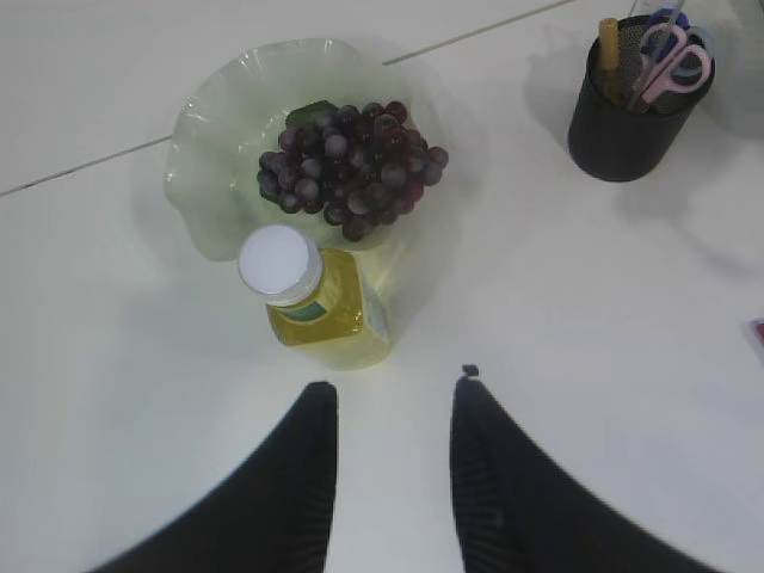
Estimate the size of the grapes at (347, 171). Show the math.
Real size ≈ 11.4 cm
Edges: (317, 214), (397, 101)
Size in pixels = √((397 − 317)² + (214 − 101)²) = 138 px
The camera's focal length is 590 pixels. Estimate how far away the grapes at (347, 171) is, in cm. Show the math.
Distance = focal length × real size / size in pixels = 590 × 11.4 / 138 = 48.7 cm
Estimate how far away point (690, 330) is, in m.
0.446
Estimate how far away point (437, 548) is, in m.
0.429
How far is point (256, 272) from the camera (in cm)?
29.6
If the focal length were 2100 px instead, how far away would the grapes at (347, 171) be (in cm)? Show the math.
Distance = focal length × real size / size in pixels = 2100 × 11.4 / 138 = 173.5 cm
